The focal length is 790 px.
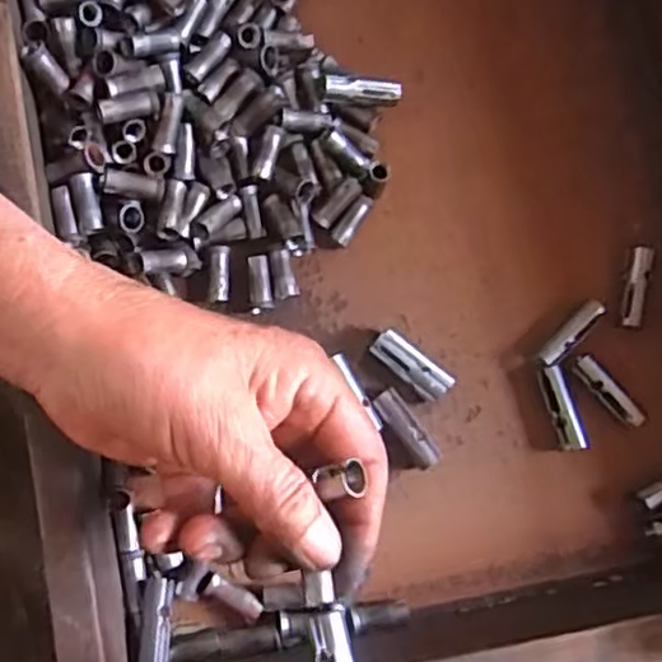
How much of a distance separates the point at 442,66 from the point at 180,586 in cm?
26.5

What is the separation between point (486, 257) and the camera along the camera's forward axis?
36.7 cm

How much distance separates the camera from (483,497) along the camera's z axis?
351mm

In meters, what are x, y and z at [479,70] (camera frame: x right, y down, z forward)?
(0.071, -0.126, 0.381)

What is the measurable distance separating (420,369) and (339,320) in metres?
0.04

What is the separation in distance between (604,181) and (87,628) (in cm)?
29.5

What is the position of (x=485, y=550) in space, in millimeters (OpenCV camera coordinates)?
(66, 94, 347)

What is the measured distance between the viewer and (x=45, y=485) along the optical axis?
28.2 cm

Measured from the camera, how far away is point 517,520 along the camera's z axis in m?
0.35

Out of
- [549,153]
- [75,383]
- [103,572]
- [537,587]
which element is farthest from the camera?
[549,153]

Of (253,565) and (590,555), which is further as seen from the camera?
(590,555)

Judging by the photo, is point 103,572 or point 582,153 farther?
point 582,153

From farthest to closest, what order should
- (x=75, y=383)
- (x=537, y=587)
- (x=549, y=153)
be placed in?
(x=549, y=153)
(x=537, y=587)
(x=75, y=383)

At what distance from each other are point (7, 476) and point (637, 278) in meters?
0.29

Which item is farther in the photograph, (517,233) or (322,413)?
(517,233)

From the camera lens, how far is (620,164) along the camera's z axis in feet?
1.24

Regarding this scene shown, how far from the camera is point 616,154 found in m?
0.38

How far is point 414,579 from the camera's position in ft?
1.12

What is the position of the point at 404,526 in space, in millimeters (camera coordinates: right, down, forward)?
(31, 84, 344)

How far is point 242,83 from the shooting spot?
336mm

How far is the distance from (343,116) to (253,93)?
4.4 centimetres

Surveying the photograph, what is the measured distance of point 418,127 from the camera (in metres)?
0.37

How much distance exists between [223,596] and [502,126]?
24.8 centimetres
